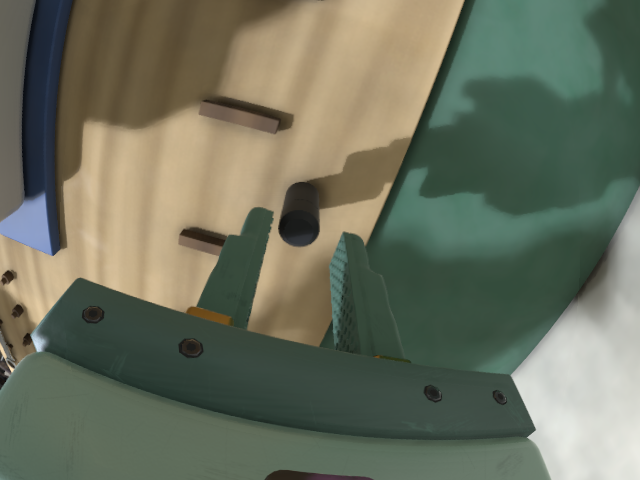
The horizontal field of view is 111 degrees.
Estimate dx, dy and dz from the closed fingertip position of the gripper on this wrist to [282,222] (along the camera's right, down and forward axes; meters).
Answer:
(-0.010, -0.008, 0.003)

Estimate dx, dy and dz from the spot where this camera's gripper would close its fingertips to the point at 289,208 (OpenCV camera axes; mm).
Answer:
(-7, -15, 6)

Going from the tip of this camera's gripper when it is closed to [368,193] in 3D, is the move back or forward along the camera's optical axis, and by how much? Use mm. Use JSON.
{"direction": "forward", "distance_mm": 41}

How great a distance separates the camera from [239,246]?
0.364 feet

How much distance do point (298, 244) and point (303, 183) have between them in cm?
4.4

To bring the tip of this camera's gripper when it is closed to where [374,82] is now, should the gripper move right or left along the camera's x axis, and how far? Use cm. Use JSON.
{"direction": "right", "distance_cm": 3.7}

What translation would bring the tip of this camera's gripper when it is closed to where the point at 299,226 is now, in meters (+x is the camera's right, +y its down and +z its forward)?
(-0.002, -0.006, 0.002)

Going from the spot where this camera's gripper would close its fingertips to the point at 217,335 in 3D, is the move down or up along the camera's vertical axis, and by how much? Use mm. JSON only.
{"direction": "down", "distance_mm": 19}

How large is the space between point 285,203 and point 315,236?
0.083ft

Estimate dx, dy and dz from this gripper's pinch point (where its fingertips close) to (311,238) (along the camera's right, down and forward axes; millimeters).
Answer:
(4, 0, 5)

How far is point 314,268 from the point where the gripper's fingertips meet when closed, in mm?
70

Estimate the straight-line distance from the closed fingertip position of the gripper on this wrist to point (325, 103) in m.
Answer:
0.075

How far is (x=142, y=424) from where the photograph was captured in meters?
0.039

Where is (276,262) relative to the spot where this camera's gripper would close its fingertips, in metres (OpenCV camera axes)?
(-0.021, 0.015, 0.064)

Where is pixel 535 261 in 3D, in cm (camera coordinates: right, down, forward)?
(18.0, 1.8, 23.7)

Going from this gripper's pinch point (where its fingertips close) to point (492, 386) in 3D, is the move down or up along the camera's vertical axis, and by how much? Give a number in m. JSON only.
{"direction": "down", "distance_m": 0.037}

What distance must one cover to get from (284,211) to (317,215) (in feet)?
0.053

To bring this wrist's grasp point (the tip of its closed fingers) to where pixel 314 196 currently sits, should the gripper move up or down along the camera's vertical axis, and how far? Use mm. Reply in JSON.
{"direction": "up", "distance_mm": 23}

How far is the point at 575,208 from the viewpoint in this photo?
21.3 cm

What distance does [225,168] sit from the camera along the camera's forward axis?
18.5cm
